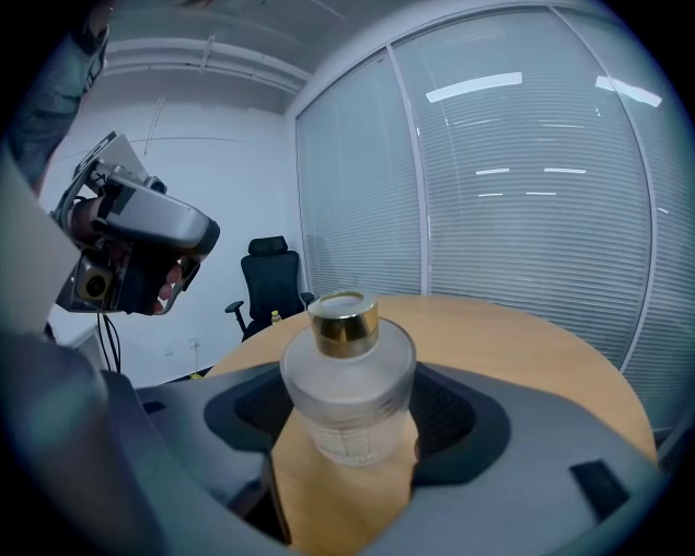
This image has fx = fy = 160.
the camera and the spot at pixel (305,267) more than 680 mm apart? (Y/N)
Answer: Y
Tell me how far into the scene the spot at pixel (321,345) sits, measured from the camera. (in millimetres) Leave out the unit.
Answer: 76
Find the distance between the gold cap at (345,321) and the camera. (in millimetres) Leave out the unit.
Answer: 68
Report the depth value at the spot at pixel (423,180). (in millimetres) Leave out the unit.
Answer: 681
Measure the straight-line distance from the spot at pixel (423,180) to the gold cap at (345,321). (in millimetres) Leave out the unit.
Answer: 863
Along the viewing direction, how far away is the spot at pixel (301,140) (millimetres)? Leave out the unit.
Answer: 1205
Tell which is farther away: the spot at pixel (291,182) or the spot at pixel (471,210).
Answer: spot at pixel (291,182)
